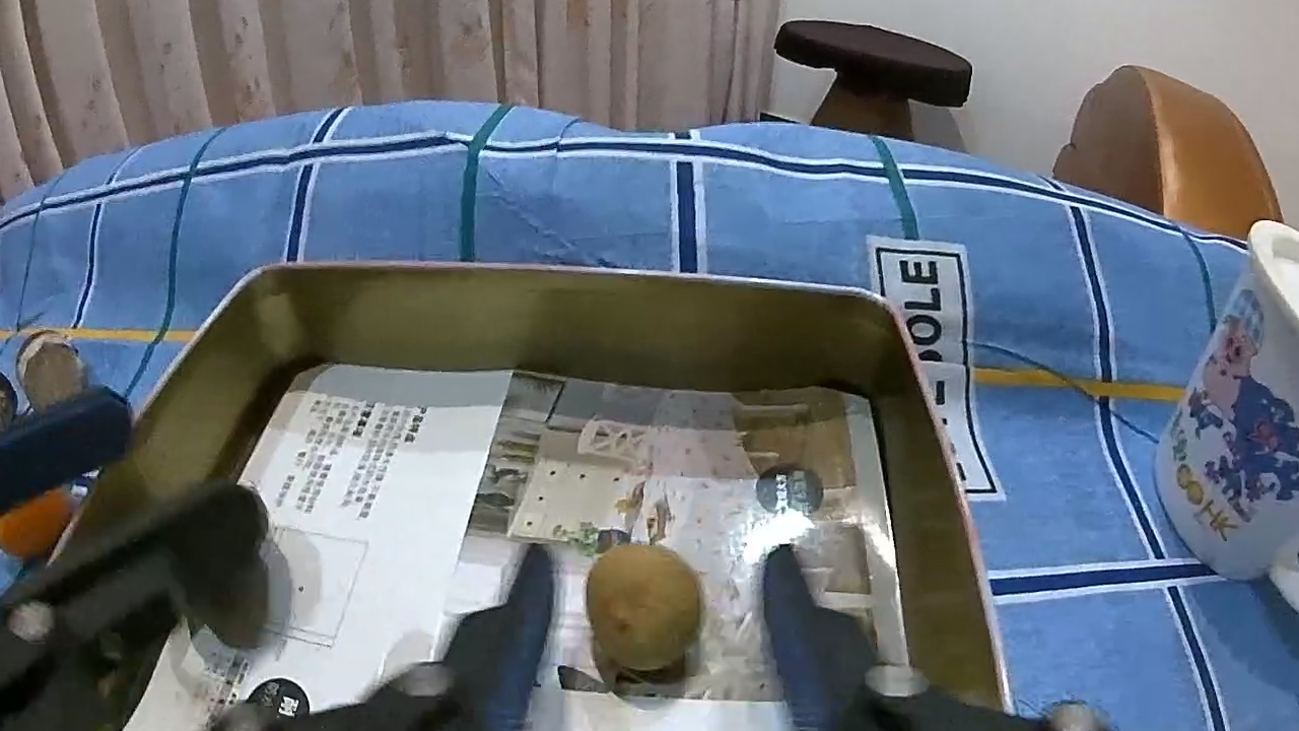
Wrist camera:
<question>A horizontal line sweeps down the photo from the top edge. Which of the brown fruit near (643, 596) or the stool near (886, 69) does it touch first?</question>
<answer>the stool</answer>
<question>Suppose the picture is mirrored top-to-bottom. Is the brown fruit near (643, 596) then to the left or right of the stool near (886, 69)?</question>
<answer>left</answer>
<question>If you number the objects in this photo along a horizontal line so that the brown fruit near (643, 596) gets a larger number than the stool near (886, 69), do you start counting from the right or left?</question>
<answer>right</answer>
